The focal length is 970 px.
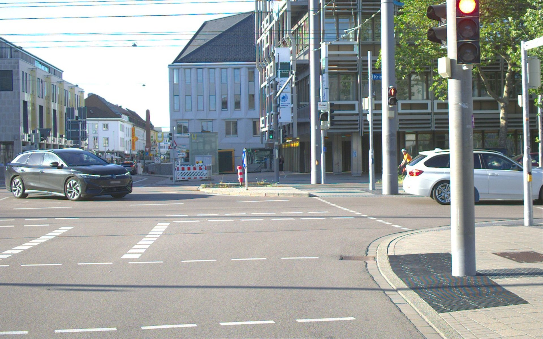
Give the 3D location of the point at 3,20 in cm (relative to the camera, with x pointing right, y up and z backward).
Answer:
(-1001, 546, -3642)

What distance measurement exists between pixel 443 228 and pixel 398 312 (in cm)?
1005

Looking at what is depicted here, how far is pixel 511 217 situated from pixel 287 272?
11.0 metres

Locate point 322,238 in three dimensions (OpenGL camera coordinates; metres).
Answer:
(0.90, -1.24, -16.61)

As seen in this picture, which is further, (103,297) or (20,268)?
(20,268)

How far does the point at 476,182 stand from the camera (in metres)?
25.4

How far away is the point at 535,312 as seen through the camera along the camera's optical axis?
8843mm

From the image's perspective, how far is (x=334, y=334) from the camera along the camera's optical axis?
26.7 feet

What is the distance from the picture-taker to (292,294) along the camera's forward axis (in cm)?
1025

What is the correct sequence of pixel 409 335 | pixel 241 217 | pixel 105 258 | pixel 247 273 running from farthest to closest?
1. pixel 241 217
2. pixel 105 258
3. pixel 247 273
4. pixel 409 335

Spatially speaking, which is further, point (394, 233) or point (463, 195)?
point (463, 195)

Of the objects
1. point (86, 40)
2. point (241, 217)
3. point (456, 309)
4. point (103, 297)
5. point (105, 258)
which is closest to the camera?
point (456, 309)

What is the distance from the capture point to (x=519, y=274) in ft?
38.0

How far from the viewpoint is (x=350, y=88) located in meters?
72.3

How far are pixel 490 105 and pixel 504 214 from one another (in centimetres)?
4646

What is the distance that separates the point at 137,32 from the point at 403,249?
2117 cm

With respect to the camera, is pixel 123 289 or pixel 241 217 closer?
pixel 123 289

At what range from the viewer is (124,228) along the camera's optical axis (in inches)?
749

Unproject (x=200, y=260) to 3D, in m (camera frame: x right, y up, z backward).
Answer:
(-0.95, -1.29, -13.27)

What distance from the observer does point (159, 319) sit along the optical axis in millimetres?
8736

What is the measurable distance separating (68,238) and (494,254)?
24.3ft

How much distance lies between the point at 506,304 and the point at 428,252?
4.94 metres

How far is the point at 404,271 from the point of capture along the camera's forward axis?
1211 centimetres
